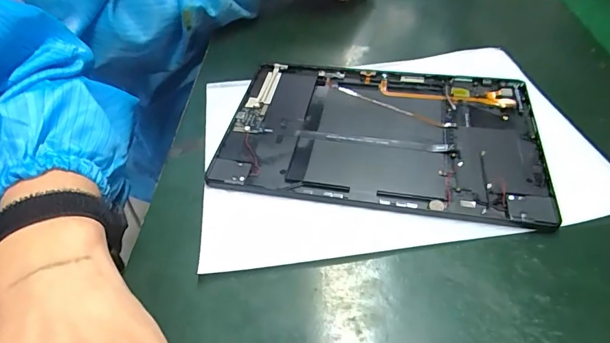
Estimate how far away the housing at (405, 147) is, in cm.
32.5
